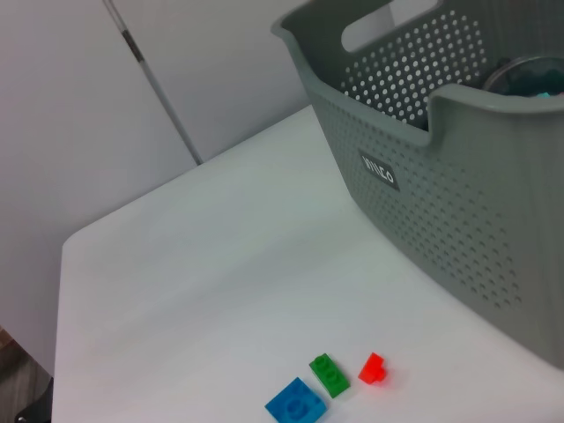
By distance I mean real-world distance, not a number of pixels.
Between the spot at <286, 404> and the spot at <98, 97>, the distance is five hundred two millimetres.
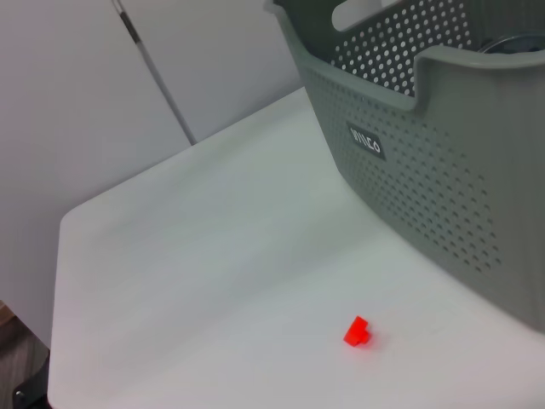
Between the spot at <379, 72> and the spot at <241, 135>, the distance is two hundred sixty-two millimetres.
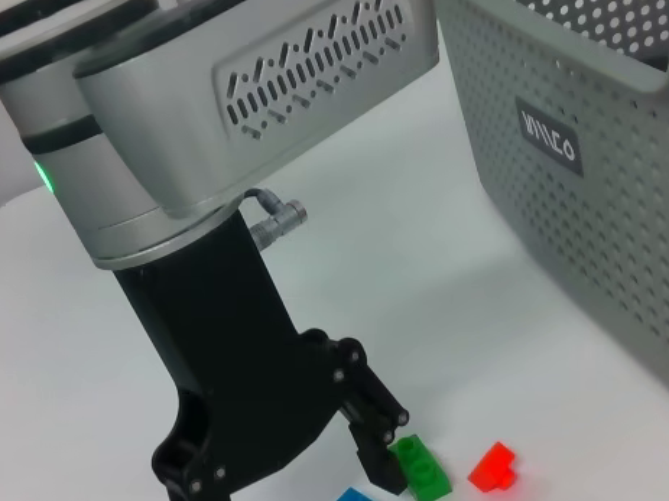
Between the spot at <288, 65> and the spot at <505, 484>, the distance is two hundred two millimetres.
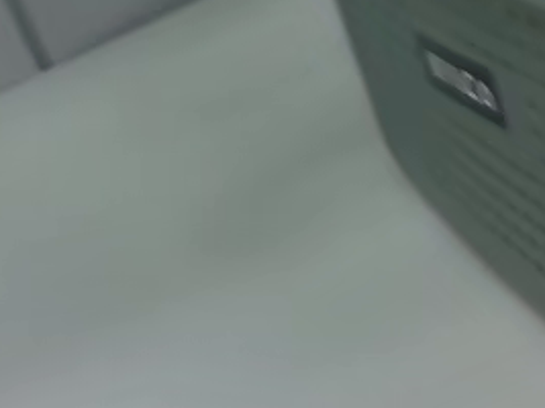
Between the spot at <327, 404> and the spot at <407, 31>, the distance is one hundred forty millimetres.
